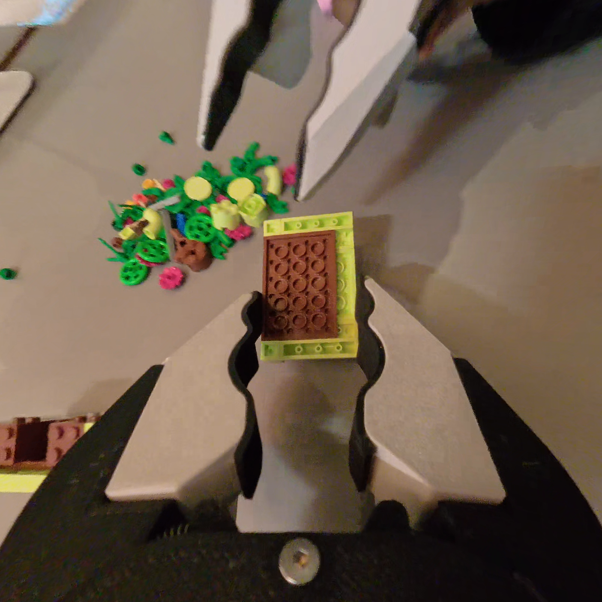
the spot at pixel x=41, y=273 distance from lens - 23.8 cm
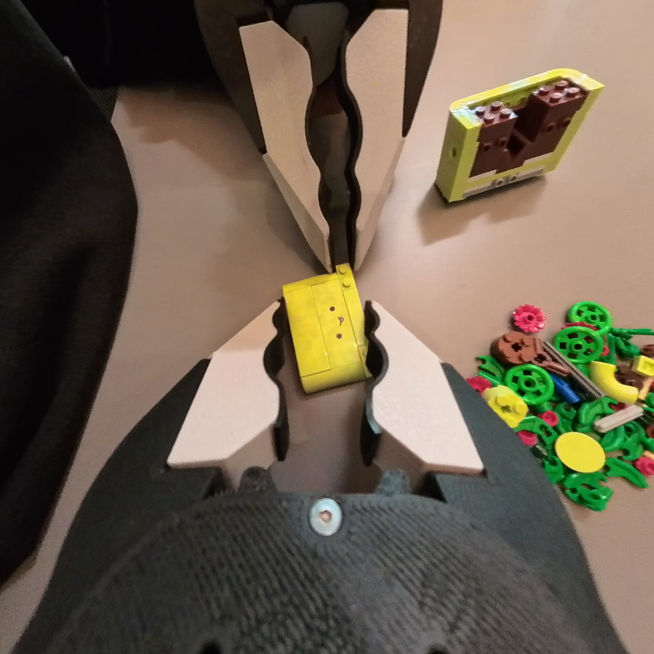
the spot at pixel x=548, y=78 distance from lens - 13.7 cm
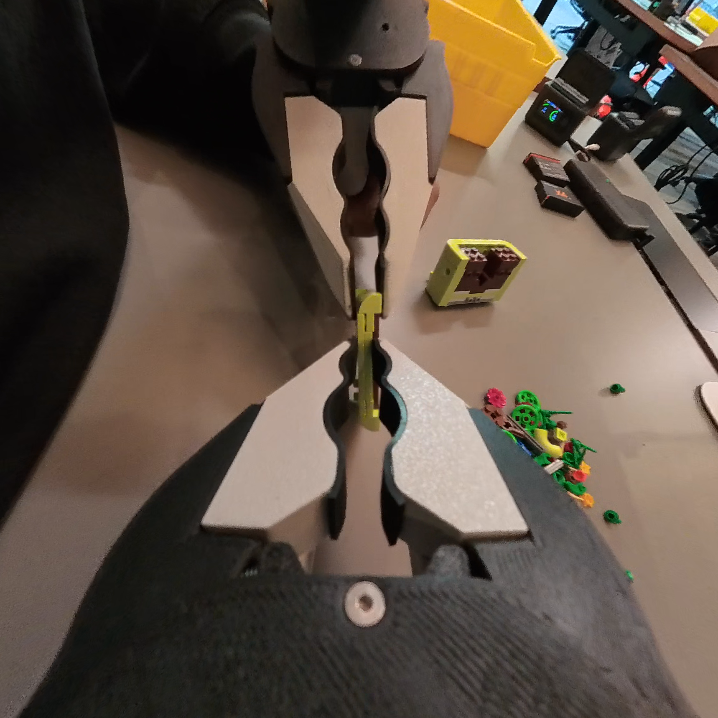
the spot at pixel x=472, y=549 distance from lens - 6.0 cm
